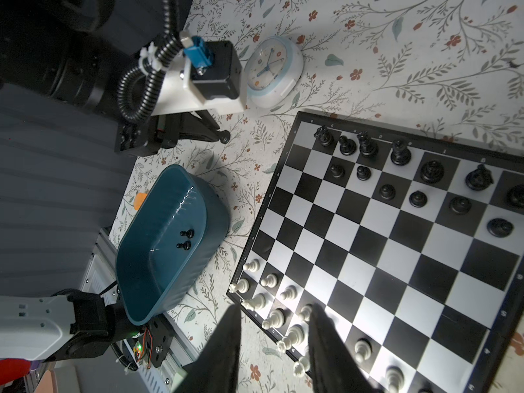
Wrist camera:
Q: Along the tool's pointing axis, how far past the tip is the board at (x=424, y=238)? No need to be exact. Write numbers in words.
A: eleven centimetres
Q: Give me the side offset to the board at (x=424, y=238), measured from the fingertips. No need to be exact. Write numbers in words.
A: right: fifteen centimetres
